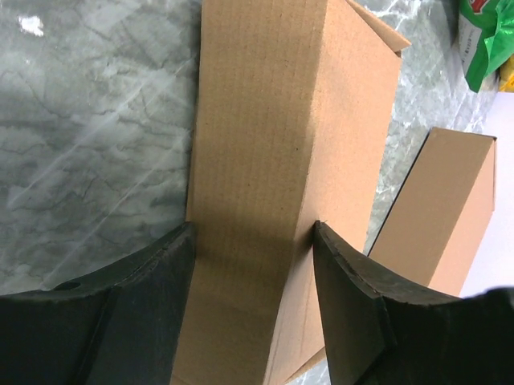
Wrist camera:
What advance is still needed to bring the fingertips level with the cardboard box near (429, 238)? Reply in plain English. Along the tool axis, the cardboard box near (429, 238) sits beyond the tool tip by 3.1in.
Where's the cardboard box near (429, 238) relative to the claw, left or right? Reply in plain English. Horizontally, the cardboard box near (429, 238) is offset from the gripper to the right.
